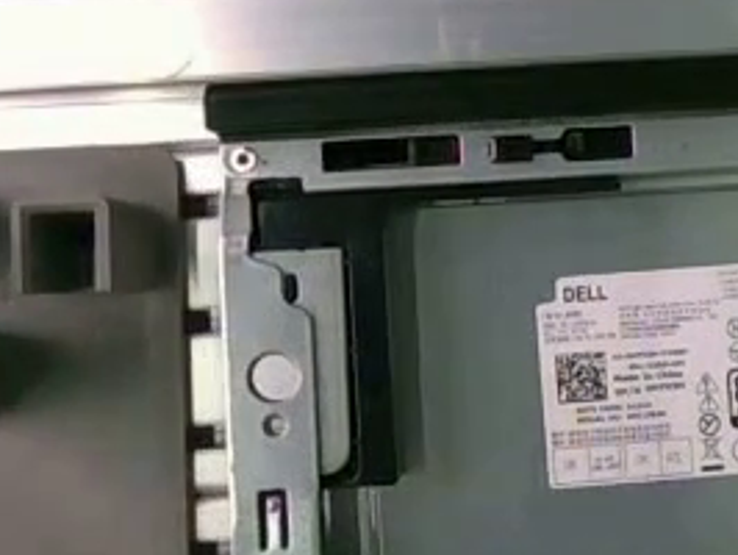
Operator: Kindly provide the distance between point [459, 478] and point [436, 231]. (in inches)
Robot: 2.0
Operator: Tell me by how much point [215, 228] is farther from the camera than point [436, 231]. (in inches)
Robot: 6.6
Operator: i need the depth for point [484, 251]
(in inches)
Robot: 8.7
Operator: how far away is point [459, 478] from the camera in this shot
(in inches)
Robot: 8.7
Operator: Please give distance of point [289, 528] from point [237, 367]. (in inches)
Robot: 1.2
